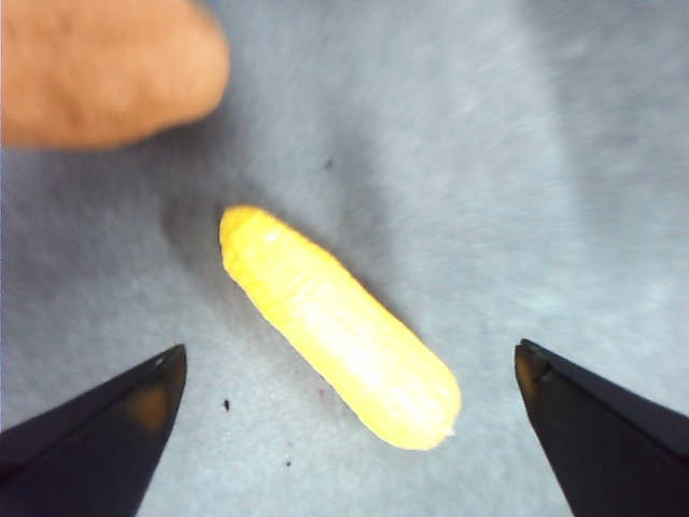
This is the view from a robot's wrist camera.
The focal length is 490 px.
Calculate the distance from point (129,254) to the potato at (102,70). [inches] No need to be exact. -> 3 inches
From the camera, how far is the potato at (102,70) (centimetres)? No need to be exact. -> 16 centimetres
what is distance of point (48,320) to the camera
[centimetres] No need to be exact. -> 19 centimetres
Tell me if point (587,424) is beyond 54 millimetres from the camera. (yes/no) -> yes
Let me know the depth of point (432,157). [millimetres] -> 272 millimetres
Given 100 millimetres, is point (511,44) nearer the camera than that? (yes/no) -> no
